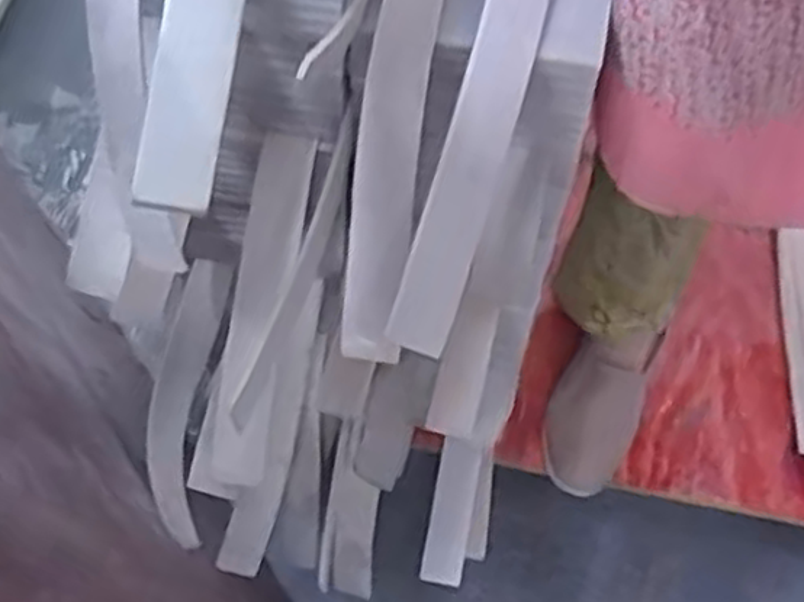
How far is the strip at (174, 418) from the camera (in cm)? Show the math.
Endpoints: (200, 259), (167, 531)
Actual size: about 23.0 cm
Size in pixels = sqrt((200 - 167)^2 + (531 - 259)^2) = 274 px
Focal length: about 970 px
Depth = focal length * actual size / size in pixels = 970 * 23.0 / 274 = 81.4 cm
